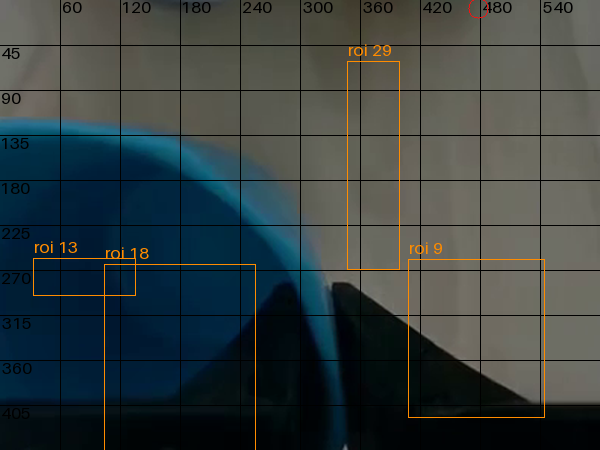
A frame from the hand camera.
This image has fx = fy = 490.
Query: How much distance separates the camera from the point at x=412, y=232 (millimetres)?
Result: 203mm
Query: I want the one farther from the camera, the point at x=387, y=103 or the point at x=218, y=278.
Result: The point at x=387, y=103
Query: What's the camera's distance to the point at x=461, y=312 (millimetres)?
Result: 210mm
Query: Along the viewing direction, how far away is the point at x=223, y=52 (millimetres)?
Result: 181mm
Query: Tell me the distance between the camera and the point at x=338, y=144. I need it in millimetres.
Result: 193mm
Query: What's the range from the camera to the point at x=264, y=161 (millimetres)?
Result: 190mm
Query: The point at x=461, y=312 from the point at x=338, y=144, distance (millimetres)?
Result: 88mm
